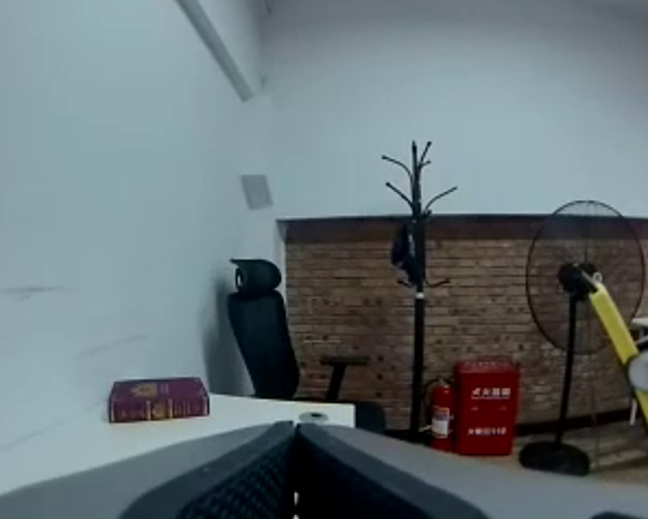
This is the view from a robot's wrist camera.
**Question:** please estimate depth for pixel (x=496, y=145)
[centimetres] No need to be exact. Just the number.
**Answer:** 196

**Question:** please estimate depth for pixel (x=369, y=326)
[centimetres] No need to be exact. Just the number.
**Answer:** 213

**Question:** please estimate depth for pixel (x=286, y=127)
[centimetres] No need to be exact. Just the number.
**Answer:** 205

**Question:** please estimate depth for pixel (x=350, y=267)
[centimetres] No need to be exact. Just the number.
**Answer:** 215

**Question:** please estimate depth for pixel (x=581, y=306)
[centimetres] No need to be exact. Just the number.
**Answer:** 170

**Question:** please estimate depth for pixel (x=254, y=9)
[centimetres] No need to be exact. Just the number.
**Answer:** 184

